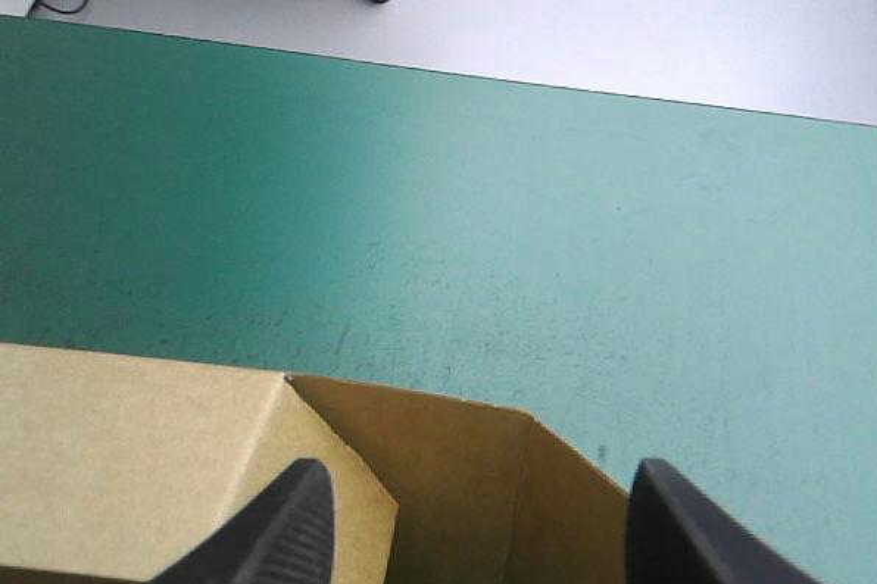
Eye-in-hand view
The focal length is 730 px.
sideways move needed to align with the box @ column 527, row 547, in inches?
right: 1.1in
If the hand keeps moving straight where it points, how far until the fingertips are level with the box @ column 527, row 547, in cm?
approximately 20.7cm
